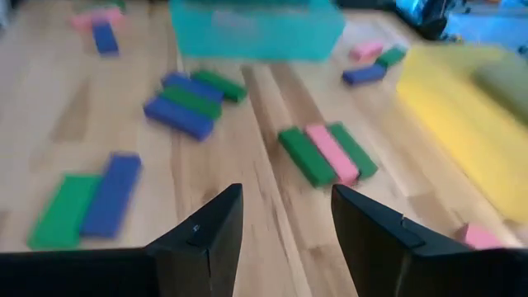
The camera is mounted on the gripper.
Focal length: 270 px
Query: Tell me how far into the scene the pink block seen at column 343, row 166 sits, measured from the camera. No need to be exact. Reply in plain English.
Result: About 274 mm from the camera.
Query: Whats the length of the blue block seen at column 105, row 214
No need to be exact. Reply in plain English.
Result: My estimate is 76 mm.
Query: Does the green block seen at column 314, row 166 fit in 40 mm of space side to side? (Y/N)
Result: Y.
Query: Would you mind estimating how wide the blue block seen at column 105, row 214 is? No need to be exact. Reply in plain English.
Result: My estimate is 27 mm.
